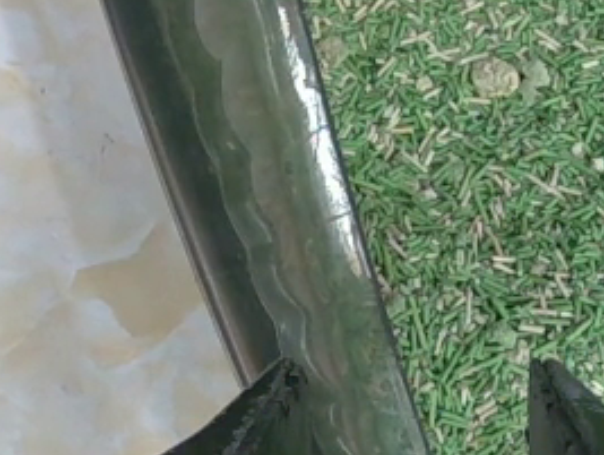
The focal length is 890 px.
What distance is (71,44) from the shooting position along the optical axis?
0.872 feet

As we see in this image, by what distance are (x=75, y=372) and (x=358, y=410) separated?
10.8cm

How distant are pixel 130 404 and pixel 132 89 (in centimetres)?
10.0

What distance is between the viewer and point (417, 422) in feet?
0.614

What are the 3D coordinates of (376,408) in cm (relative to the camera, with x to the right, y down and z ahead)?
(1.6, 3.8, 18.5)

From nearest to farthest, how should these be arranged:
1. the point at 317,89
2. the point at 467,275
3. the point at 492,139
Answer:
the point at 317,89 → the point at 467,275 → the point at 492,139

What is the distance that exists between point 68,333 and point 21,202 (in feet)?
0.130

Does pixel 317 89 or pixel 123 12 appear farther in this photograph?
pixel 123 12

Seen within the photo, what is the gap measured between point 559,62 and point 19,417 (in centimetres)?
18.9

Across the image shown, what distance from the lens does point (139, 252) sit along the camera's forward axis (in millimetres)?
266

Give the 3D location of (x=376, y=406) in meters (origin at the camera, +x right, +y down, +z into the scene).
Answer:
(0.016, 0.038, 0.185)

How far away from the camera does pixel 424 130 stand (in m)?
0.261

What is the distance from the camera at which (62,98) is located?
26.5cm

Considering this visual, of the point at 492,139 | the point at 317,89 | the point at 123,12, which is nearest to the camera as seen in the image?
the point at 317,89

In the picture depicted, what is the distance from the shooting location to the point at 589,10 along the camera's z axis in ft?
0.878

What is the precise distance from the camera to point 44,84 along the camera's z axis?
0.264 metres

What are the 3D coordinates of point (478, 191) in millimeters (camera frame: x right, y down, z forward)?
(52, -10, 254)

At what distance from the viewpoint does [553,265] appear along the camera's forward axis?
241 mm

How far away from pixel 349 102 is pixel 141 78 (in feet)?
0.246

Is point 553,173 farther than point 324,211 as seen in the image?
Yes

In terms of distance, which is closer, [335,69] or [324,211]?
[324,211]

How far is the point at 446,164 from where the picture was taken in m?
0.258

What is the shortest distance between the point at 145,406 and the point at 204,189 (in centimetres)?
8.7
